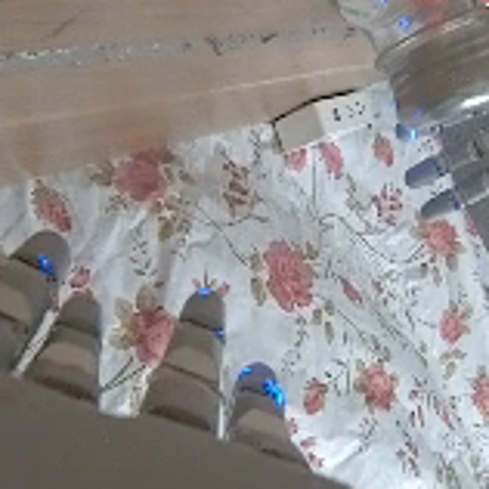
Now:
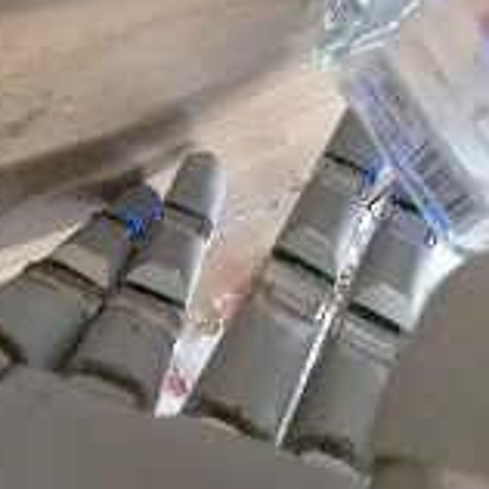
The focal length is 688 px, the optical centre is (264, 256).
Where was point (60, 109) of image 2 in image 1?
out of view
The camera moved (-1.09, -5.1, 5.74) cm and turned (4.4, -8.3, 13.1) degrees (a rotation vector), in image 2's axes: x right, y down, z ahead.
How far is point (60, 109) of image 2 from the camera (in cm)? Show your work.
Match in image 1: out of view, so can't triangulate
Depth by eye ≈ 12.0 cm
